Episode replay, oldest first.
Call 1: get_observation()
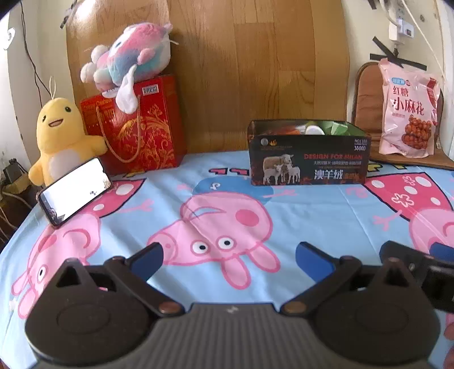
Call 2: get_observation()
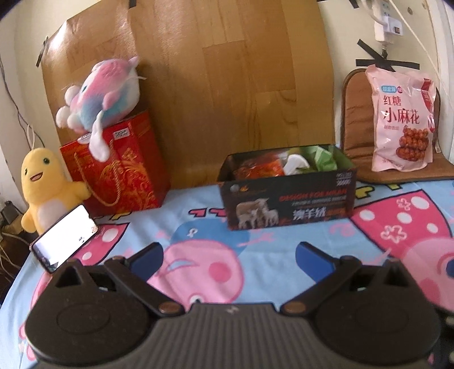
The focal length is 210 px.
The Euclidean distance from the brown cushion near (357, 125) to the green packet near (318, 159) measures 17.1 centimeters.
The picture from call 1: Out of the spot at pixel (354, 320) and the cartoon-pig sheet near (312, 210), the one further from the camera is the cartoon-pig sheet near (312, 210).
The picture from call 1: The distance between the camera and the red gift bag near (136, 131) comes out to 37.2 centimeters.
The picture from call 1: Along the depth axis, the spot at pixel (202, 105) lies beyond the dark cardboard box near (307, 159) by 16.0 centimeters.
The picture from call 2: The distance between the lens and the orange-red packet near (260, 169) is 36.5 centimeters.
